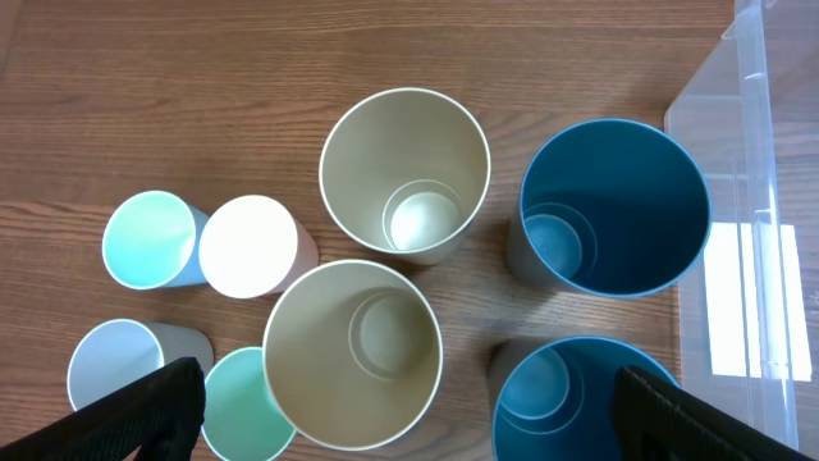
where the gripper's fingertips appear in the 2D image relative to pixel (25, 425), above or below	above
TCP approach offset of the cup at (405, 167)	24.4 cm
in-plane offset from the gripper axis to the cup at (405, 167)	0.5 cm to the left, 2.6 cm down
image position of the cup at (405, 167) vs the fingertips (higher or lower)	higher
